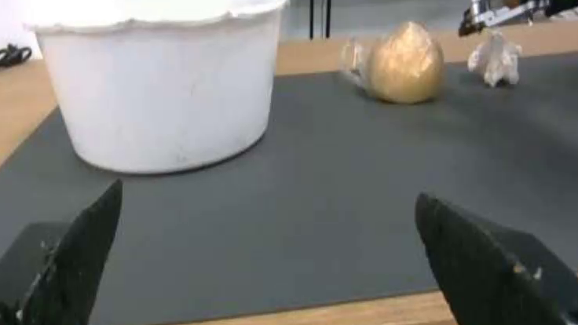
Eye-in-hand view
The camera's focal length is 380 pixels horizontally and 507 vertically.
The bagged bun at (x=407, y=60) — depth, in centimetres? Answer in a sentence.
From where the picture was taken, the bagged bun at (x=407, y=60) is about 39.2 centimetres away.
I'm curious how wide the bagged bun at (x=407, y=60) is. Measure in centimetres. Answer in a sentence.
To fit around the bagged bun at (x=407, y=60), the fingers should spread 7.6 centimetres.
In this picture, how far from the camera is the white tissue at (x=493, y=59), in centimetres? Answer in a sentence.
The white tissue at (x=493, y=59) sits 44.7 centimetres from the camera.
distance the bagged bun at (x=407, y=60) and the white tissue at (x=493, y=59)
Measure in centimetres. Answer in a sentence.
A straight line from the bagged bun at (x=407, y=60) to the white tissue at (x=493, y=59) would be 14.0 centimetres long.
